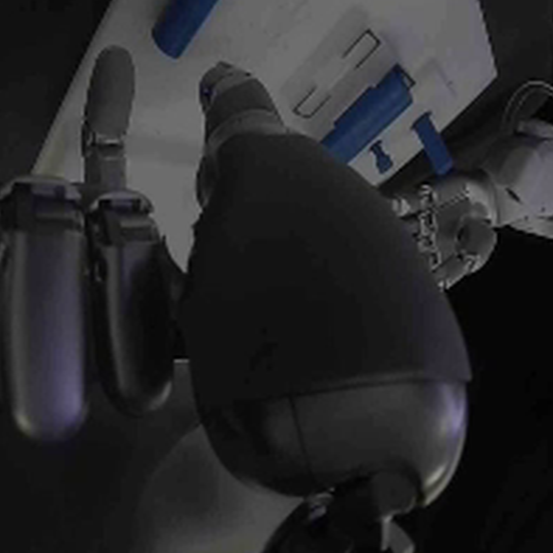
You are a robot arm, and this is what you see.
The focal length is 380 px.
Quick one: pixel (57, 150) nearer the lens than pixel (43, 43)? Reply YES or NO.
NO
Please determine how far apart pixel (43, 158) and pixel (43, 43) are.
5.9 cm
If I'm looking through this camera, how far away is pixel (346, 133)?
21.6 cm
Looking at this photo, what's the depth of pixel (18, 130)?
13.2 cm
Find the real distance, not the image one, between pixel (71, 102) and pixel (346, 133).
15.2 cm
